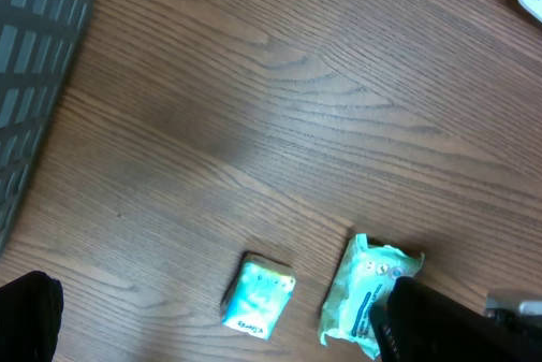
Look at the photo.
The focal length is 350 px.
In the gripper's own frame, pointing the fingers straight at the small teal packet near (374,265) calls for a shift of 15 centimeters to the right and 16 centimeters down.
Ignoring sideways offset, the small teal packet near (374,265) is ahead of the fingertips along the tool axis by 19 centimeters.
